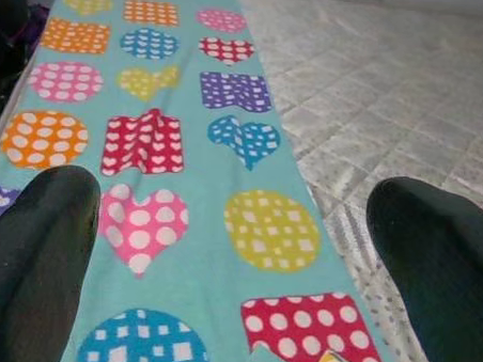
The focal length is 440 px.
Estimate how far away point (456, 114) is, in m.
0.890
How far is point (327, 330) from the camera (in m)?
0.464
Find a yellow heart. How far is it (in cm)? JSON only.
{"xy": [141, 83], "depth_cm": 78.6}
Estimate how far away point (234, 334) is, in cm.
44.2
